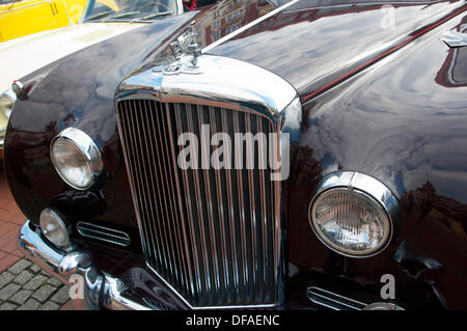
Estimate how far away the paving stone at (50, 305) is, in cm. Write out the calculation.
Edges: (40, 307), (59, 307)
Actual size ≈ 12.3 cm
Apparent size = 59 - 40 = 19 px
Focal length ≈ 380 px
Distance from the camera = focal length × actual size / apparent size = 380 × 12.3 / 19 = 246.0 cm
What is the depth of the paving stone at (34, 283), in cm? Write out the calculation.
Edges: (24, 288), (44, 276)
Actual size ≈ 15.7 cm
Apparent size = √((44 - 24)² + (288 - 276)²) = 23 px
Distance from the camera = focal length × actual size / apparent size = 380 × 15.7 / 23 = 259.4 cm
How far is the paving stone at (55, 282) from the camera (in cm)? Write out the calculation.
Edges: (47, 280), (63, 285)
Actual size ≈ 11.9 cm
Apparent size = √((63 - 47)² + (285 - 280)²) = 17 px
Distance from the camera = focal length × actual size / apparent size = 380 × 11.9 / 17 = 266.0 cm
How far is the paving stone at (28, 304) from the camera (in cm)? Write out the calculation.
Edges: (16, 308), (39, 308)
Actual size ≈ 14.7 cm
Apparent size = 39 - 16 = 23 px
Distance from the camera = focal length × actual size / apparent size = 380 × 14.7 / 23 = 242.9 cm
